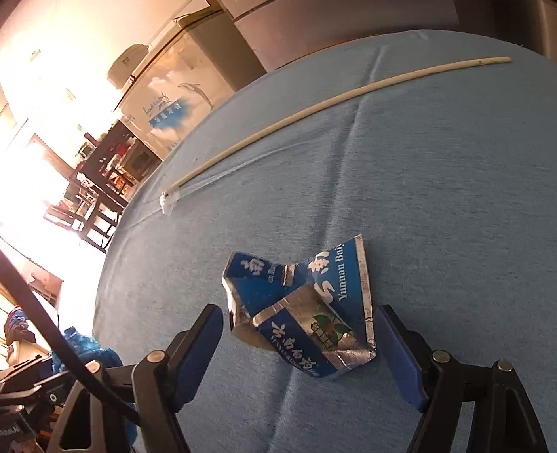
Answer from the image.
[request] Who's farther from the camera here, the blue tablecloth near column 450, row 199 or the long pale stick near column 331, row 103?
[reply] The long pale stick is more distant.
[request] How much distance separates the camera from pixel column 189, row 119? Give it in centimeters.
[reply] Looks like 110.3 centimeters.
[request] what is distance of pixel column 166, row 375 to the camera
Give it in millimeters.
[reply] 65 millimeters, roughly.
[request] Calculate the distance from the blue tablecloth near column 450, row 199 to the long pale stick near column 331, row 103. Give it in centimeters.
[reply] Estimated: 18.7 centimeters.
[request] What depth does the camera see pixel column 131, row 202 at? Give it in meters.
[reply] Looks like 0.431 meters.
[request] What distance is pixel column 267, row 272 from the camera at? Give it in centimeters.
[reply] Pixel column 267, row 272 sits about 13.3 centimeters away.
